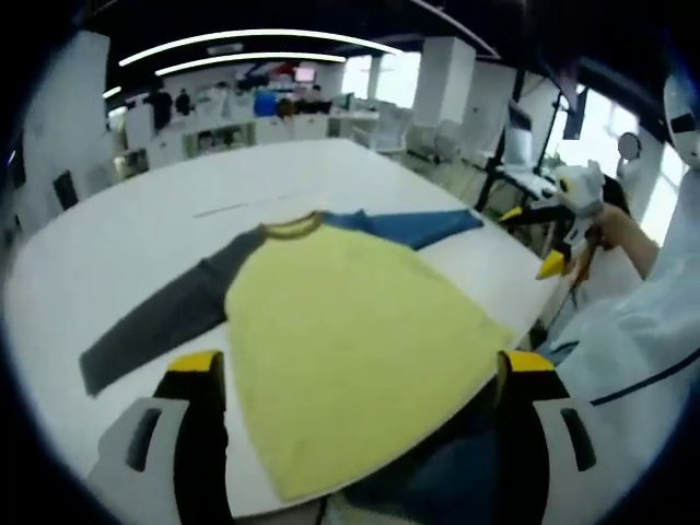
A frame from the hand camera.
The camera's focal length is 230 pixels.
The camera sees the spot at pixel (314,288) at a depth of 33.8 cm.
Comparing the spot at pixel (485,318) and the spot at pixel (378,400), the more distant object is the spot at pixel (485,318).
The camera sees the spot at pixel (235,103) at a depth of 170.9 cm.
